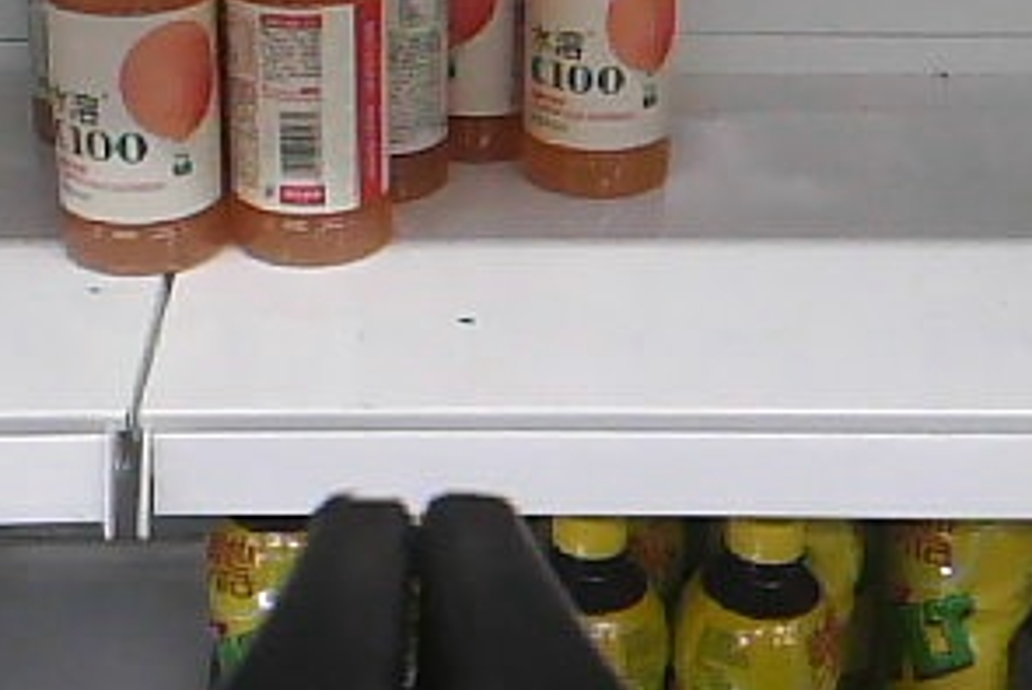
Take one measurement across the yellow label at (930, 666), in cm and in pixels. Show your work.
True span ≈ 5.8 cm
Opposite edges: (874, 664), (1007, 670)
Apparent span = √((1007 − 874)² + (670 − 664)²) = 133 px
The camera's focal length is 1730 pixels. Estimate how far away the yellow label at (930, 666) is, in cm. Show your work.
Distance from the camera = focal length × true span ÷ apparent span = 1730 × 5.8 ÷ 133 = 75.4 cm
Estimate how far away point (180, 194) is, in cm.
66.0
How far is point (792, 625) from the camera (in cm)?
68.7
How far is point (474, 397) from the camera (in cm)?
58.7
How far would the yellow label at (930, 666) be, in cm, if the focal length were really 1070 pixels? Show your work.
Distance from the camera = focal length × true span ÷ apparent span = 1070 × 5.8 ÷ 133 = 46.7 cm
